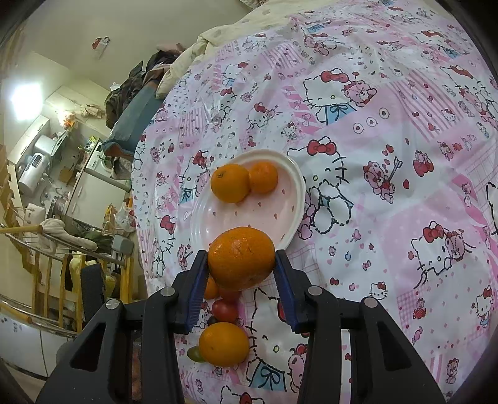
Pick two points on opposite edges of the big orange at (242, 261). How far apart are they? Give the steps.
Real span ≈ 3.7 cm
Opposite edges: (232, 228), (250, 286)
Apparent span = √((250 - 232)² + (286 - 228)²) = 61 px
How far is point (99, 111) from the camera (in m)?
2.114
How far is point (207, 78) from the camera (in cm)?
51.7
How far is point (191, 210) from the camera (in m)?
0.354
